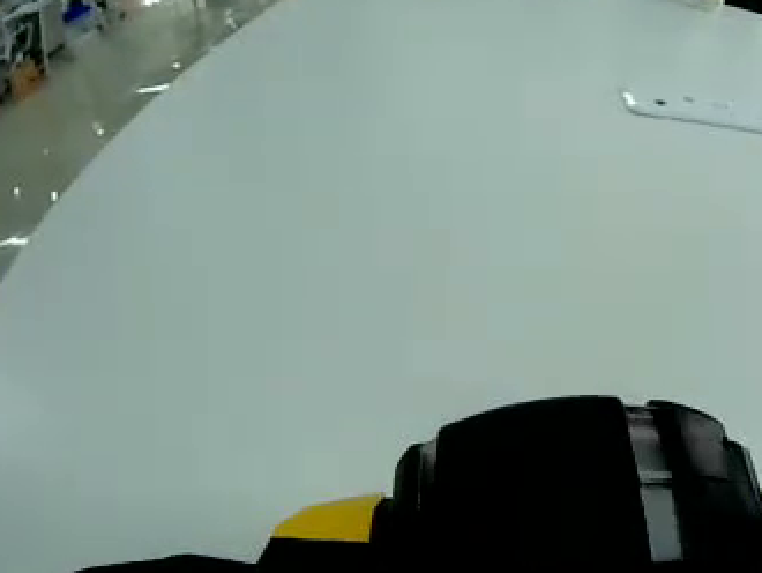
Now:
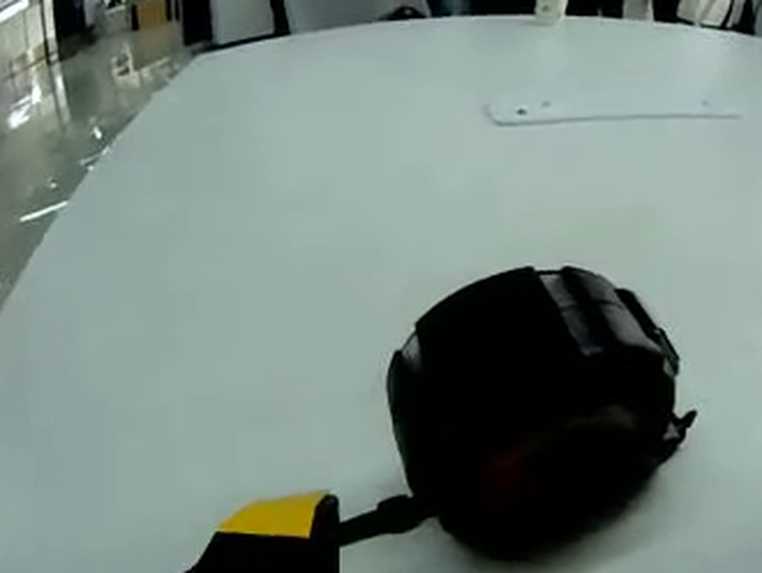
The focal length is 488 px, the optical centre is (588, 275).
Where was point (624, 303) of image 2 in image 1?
[729, 468]
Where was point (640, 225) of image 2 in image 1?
out of view
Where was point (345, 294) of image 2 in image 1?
[411, 284]
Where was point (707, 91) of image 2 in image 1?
out of view
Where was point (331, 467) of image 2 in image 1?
[341, 493]
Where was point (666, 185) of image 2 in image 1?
out of view
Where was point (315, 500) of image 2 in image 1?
on the gripper
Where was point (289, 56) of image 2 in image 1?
out of view
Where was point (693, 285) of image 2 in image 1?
out of view
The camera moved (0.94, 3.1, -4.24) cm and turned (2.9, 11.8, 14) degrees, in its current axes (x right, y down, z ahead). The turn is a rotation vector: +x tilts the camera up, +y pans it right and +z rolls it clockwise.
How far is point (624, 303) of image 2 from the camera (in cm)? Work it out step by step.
Same point in image 1: (729, 468)
Lens distortion: too large to triangulate
Depth ≈ 13.9 cm
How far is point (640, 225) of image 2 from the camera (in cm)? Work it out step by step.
Same point in image 1: out of view, so can't triangulate
Depth ≈ 33.3 cm
